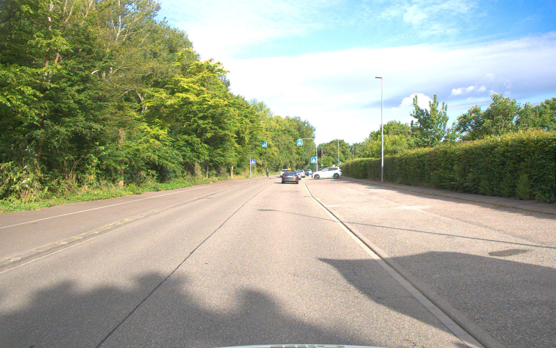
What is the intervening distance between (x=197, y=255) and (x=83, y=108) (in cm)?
1626

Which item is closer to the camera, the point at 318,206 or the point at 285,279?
the point at 285,279

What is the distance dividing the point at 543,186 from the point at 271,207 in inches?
387

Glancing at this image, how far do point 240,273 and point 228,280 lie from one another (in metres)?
0.48

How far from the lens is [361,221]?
13.4 m

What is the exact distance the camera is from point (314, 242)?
10.2 m

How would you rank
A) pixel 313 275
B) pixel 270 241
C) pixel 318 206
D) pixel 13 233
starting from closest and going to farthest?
pixel 313 275 < pixel 270 241 < pixel 13 233 < pixel 318 206

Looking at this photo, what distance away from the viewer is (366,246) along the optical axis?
9.59 meters

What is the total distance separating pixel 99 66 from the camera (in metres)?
21.2

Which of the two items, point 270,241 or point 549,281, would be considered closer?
point 549,281

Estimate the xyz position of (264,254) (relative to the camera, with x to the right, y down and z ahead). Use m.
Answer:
(-0.33, 1.47, 8.65)

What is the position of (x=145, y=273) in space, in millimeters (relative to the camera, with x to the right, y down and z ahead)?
(-2176, 1541, 7414)

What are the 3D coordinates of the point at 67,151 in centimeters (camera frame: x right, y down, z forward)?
(-1095, -93, 2374)

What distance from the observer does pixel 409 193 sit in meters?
24.2

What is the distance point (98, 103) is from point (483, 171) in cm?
1846

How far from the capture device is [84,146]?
29.5 meters

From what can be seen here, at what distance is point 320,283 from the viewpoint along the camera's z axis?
6661mm

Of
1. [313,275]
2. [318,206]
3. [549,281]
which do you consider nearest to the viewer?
[549,281]

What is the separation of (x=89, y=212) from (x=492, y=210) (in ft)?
46.4

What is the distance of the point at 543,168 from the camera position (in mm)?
15731

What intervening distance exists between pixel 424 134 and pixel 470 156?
16.4m

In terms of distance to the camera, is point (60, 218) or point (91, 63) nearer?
point (60, 218)

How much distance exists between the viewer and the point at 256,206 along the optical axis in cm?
2006
